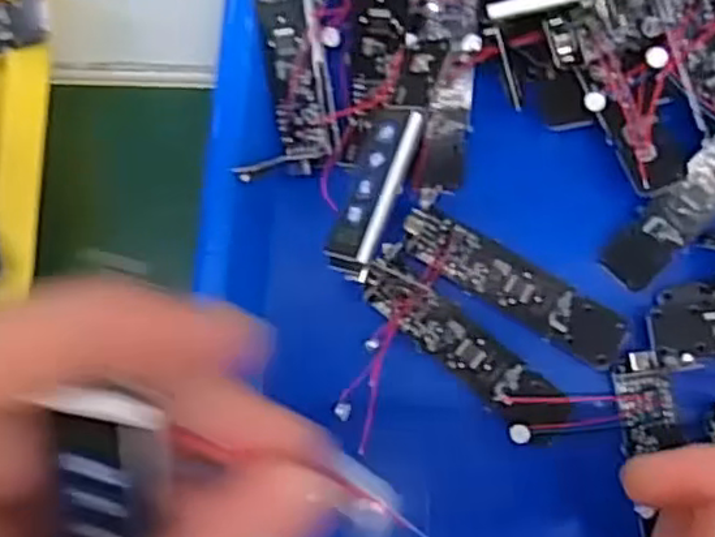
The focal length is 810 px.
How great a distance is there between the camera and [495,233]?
28.5 centimetres

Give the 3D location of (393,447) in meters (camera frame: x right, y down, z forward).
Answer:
(0.012, 0.060, 0.273)

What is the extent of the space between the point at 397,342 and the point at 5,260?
0.126 metres

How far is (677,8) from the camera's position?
10.30 inches

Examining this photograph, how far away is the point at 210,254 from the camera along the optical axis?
258mm

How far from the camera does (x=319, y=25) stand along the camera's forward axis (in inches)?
10.82

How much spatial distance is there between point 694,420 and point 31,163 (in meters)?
0.234

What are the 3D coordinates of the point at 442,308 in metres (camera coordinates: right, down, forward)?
(0.028, 0.013, 0.271)

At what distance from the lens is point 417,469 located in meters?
0.272

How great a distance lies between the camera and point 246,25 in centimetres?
27.2

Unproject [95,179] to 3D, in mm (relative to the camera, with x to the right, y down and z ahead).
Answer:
(-106, -36, 331)

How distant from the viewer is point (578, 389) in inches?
10.40

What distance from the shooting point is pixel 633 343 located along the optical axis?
0.865 ft

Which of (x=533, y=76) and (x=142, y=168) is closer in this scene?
(x=533, y=76)

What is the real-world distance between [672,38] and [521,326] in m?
0.106

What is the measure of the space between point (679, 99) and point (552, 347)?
9.2cm

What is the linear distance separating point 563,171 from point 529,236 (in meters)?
0.025

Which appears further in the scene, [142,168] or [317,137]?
[142,168]

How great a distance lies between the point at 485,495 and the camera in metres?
0.266

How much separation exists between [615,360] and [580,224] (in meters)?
0.048

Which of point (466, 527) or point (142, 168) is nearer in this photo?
point (466, 527)
